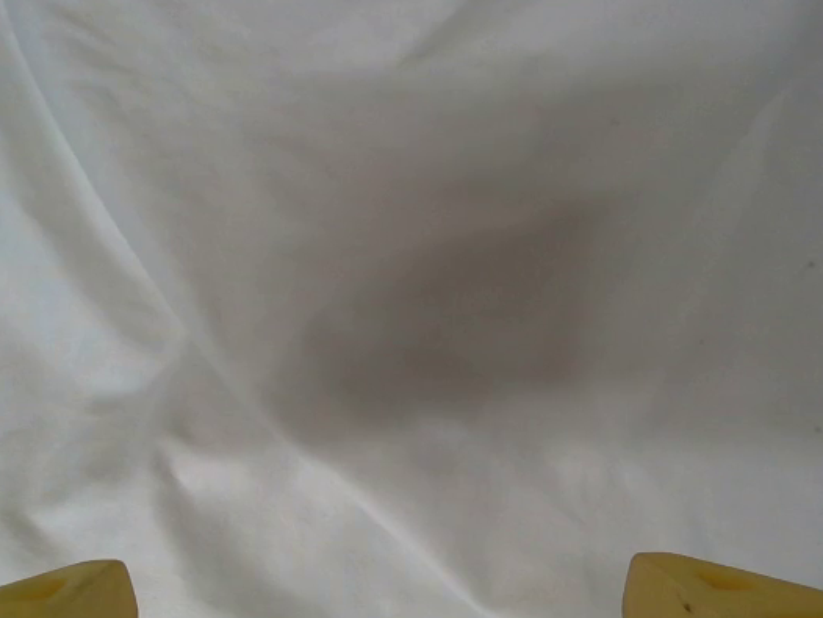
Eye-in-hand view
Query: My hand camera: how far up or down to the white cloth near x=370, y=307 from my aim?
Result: up: 0.3 in
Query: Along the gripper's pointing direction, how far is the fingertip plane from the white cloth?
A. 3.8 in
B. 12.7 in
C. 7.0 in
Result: A.
